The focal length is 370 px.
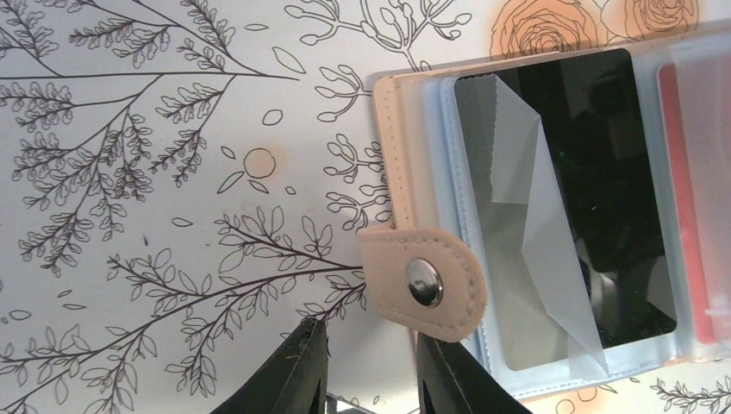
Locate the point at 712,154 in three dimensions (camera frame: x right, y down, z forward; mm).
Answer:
(103, -15, 110)

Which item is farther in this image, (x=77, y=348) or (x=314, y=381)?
(x=77, y=348)

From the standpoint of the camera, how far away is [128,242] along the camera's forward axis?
10.5 centimetres

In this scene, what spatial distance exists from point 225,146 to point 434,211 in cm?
6.3

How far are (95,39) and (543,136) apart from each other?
129mm

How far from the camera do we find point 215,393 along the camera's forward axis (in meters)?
0.108

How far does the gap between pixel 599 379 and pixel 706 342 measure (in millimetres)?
36

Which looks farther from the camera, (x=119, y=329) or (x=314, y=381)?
(x=119, y=329)

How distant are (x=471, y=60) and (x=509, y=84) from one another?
0.055 feet

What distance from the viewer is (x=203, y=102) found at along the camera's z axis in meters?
0.106

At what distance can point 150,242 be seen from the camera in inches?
4.15

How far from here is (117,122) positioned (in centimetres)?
10.4

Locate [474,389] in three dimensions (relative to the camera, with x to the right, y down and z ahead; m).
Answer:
(0.017, 0.029, 0.059)

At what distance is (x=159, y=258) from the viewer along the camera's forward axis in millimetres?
106

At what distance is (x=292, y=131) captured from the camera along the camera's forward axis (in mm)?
109

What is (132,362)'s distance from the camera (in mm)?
105

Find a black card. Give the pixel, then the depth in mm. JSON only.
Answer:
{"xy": [585, 198], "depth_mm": 107}
